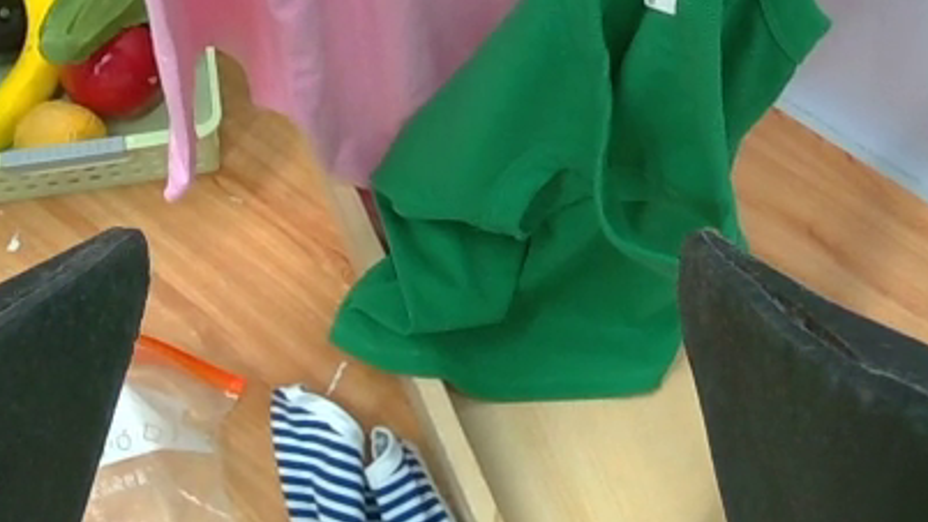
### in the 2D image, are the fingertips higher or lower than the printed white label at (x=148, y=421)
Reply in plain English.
The fingertips are higher in the 2D image.

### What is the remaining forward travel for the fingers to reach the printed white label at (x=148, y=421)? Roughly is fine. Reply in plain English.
Looking down the gripper's axis, the fingertips are behind the printed white label at (x=148, y=421) by 12 cm.

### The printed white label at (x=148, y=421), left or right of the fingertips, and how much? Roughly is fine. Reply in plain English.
Relative to the jaws, the side-to-side position of the printed white label at (x=148, y=421) is 16 cm to the left.

